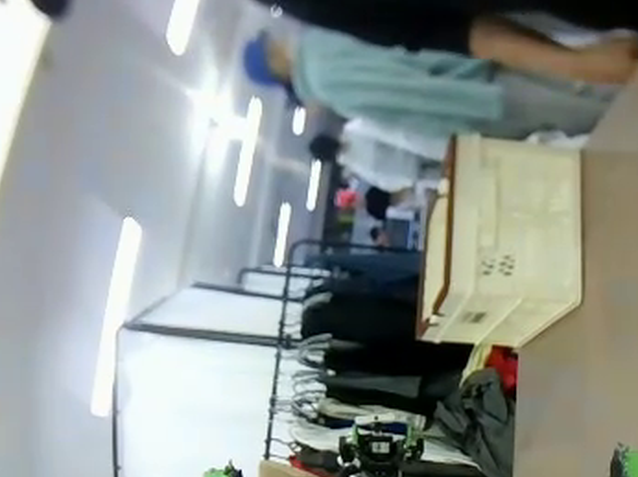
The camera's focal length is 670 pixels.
<question>I want the one farther from the camera, the spot at pixel (205, 463) or the spot at pixel (587, 356). Answer in a sentence.</question>
<answer>When the spot at pixel (205, 463) and the spot at pixel (587, 356) are compared by camera distance, the farther is the spot at pixel (205, 463).</answer>
<question>Estimate the camera's range to the spot at pixel (70, 328). Answer in a sentence.</question>
<answer>Seen from the camera, the spot at pixel (70, 328) lies at a depth of 2.48m.</answer>
<question>How far from the camera would you say the spot at pixel (82, 251) is? Answer in a sentence.</question>
<answer>The spot at pixel (82, 251) is at a depth of 2.58m.</answer>
<question>Estimate depth: the spot at pixel (541, 94). Answer in a sentence.</question>
<answer>The distance between the lens and the spot at pixel (541, 94) is 1.93m.</answer>
<question>At what distance from the camera does the spot at pixel (443, 78) appear? Answer in a sentence.</question>
<answer>Looking through the camera, the spot at pixel (443, 78) is about 1.93m away.</answer>
<question>distance from the spot at pixel (70, 328) to the spot at pixel (205, 463)? Answer in a sentence.</question>
<answer>A straight line from the spot at pixel (70, 328) to the spot at pixel (205, 463) would be 0.73m long.</answer>
<question>what is distance between the spot at pixel (541, 94) and the spot at pixel (443, 78)
Answer in a sentence.</question>
<answer>A string stretched from the spot at pixel (541, 94) to the spot at pixel (443, 78) would measure 0.30m.</answer>
<question>Can you tell if the spot at pixel (218, 139) is more than 6m away from the camera?</question>
<answer>no</answer>
